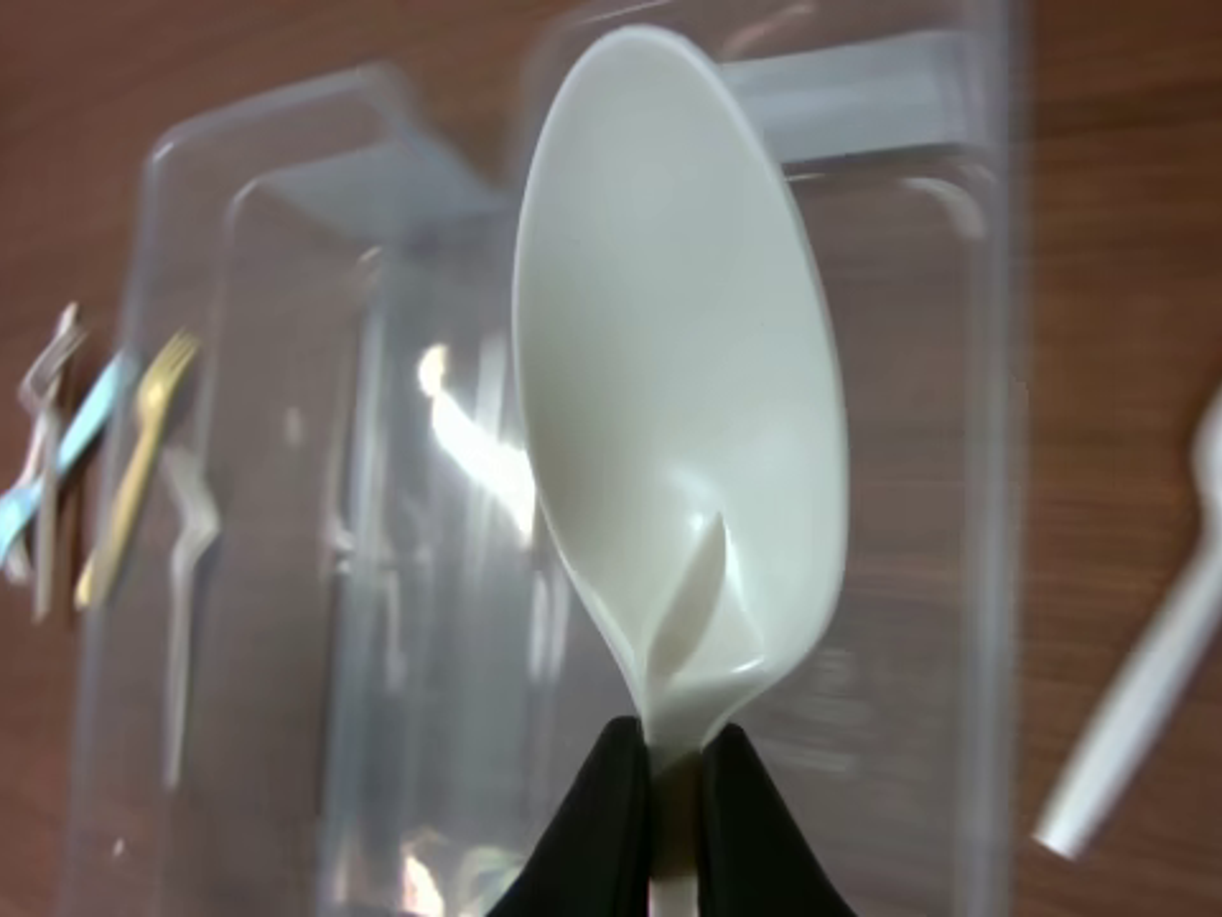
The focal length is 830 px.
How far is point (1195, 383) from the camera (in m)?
0.241
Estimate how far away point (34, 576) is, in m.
0.474
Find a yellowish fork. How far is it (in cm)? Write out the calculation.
Location: (159, 383)
Endpoints: (81, 610), (180, 332)
Apparent size = √((180 − 81)² + (610 − 332)²) = 295 px
Real size ≈ 16.3 cm
Depth = focal length × real size / apparent size = 830 × 16.3 / 295 = 45.9 cm
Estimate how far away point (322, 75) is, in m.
0.428
